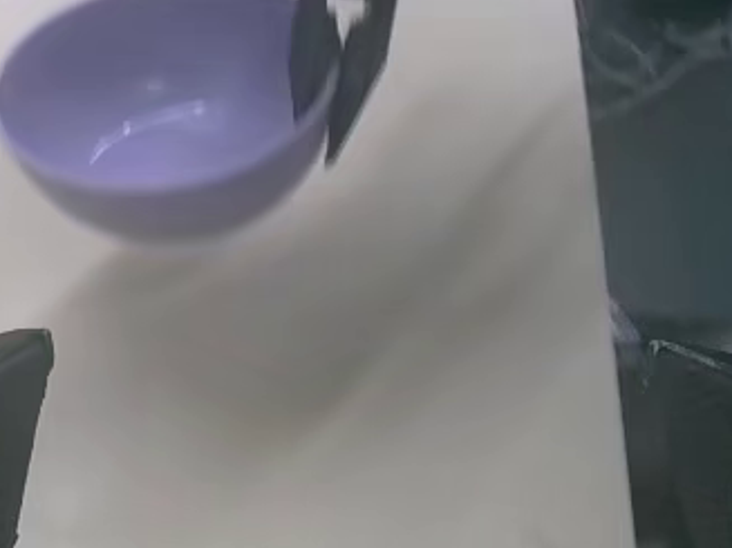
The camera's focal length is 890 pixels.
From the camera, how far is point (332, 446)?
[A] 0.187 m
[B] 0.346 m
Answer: [B] 0.346 m
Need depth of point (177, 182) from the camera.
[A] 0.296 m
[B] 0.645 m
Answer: [A] 0.296 m
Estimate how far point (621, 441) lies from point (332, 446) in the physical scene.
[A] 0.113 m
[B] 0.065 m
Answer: [A] 0.113 m
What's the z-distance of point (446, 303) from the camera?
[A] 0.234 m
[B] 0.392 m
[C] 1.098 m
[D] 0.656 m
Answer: [B] 0.392 m
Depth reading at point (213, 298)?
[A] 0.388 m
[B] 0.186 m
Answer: [A] 0.388 m
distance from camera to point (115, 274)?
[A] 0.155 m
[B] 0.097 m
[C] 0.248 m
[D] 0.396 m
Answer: [D] 0.396 m
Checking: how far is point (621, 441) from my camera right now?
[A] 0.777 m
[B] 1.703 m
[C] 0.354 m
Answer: [C] 0.354 m
